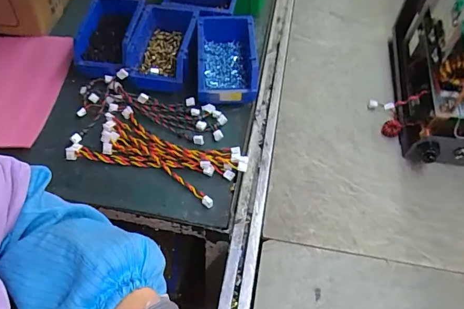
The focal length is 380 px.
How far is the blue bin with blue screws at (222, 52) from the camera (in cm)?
68.6
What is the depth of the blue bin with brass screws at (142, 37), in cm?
71.7
